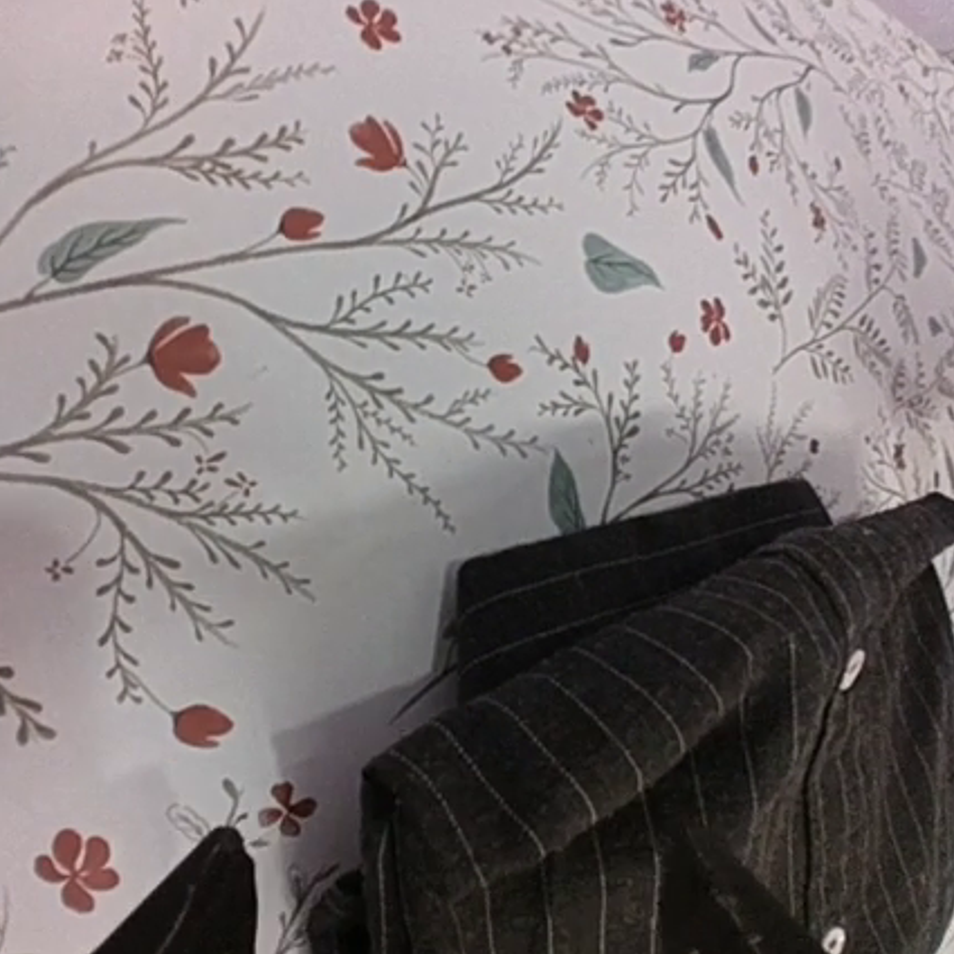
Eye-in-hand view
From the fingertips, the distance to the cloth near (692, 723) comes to 6 centimetres.
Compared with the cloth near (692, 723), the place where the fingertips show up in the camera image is lower.
